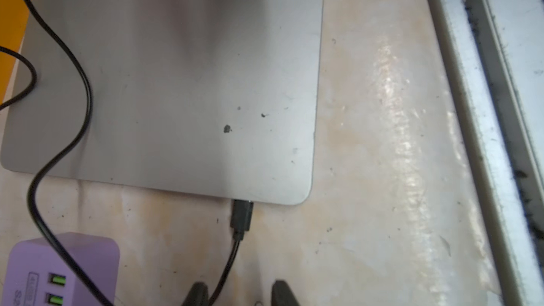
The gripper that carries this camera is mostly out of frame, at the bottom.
Query: How far must the arm move sideways so the gripper is aligned with the purple power strip at (x=58, y=304) in metres?
Result: left by 0.093
Query: How far must the arm move sideways so the gripper is aligned with the charger plug at (x=241, y=219) in metres?
Result: right by 0.003
Query: Distance the end effector must still advance to draw even with the purple power strip at (x=58, y=304) in metres? Leave out the unit.
Result: 0.022
Query: Let me know the depth of the charger plug at (x=241, y=219). In metres, please. Leave out the unit.
Result: 0.135
